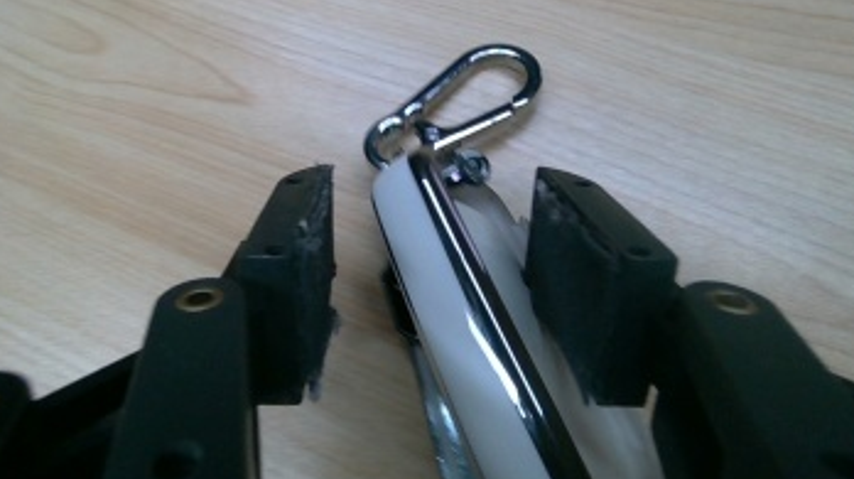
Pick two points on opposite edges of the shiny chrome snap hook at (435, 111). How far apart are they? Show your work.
Real size ≈ 4.5 cm
Edge pixels: (365, 147), (536, 61)
Size in the image = √((536 - 365)² + (147 - 61)²) = 191 px
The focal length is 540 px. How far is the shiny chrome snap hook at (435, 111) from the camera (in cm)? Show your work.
Distance = focal length × real size / size in the image = 540 × 4.5 / 191 = 12.7 cm
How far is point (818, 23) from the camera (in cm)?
12.3
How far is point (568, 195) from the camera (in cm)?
8.5
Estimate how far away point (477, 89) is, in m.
0.13
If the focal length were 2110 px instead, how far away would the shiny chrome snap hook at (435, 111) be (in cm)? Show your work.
Distance = focal length × real size / size in the image = 2110 × 4.5 / 191 = 49.7 cm
